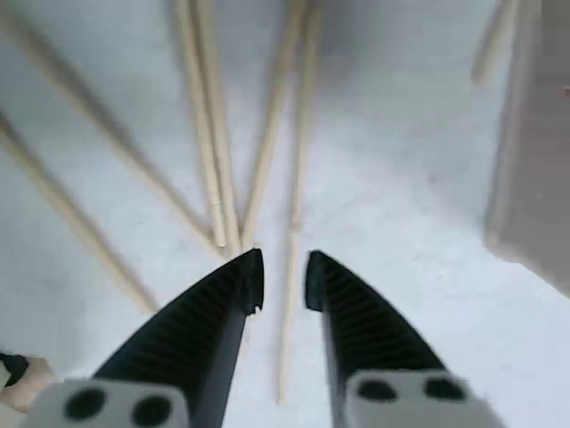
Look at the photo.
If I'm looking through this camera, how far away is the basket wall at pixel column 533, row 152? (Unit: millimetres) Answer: 167 millimetres
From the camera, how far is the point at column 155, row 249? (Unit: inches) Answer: 7.1 inches
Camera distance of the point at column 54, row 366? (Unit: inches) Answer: 7.5 inches
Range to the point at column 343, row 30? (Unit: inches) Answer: 6.6 inches
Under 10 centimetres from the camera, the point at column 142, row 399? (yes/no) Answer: yes
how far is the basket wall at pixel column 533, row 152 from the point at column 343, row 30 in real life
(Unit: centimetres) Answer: 9.4 centimetres
